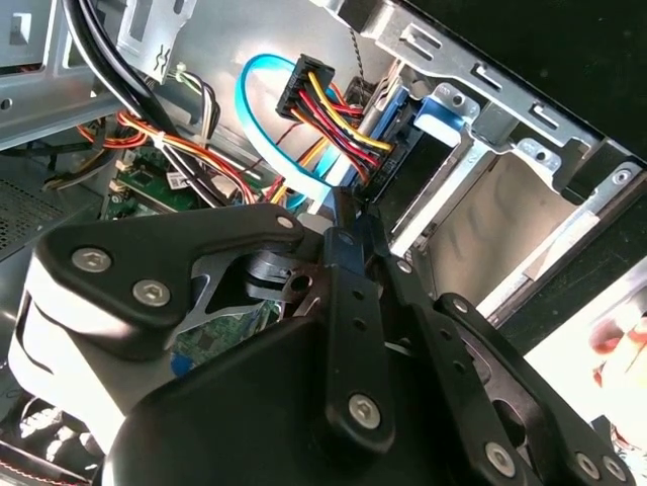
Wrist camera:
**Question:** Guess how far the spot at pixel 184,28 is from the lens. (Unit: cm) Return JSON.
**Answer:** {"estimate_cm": 28.5}

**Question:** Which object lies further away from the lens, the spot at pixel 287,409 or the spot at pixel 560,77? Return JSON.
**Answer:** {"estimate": "spot at pixel 560,77"}

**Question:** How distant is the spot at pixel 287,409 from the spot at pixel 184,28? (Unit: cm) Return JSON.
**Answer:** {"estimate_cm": 29.8}

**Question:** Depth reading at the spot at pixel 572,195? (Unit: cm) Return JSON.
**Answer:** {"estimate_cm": 13.3}

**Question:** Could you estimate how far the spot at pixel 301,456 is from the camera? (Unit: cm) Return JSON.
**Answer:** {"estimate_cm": 6.2}

